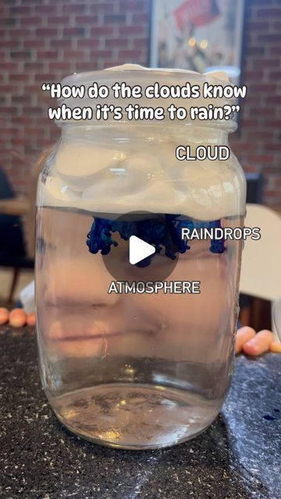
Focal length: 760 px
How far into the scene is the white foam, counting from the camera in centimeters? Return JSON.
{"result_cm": 33.4}
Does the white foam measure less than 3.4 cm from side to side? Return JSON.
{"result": false}
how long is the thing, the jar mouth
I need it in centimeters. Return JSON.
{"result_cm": 7.1}
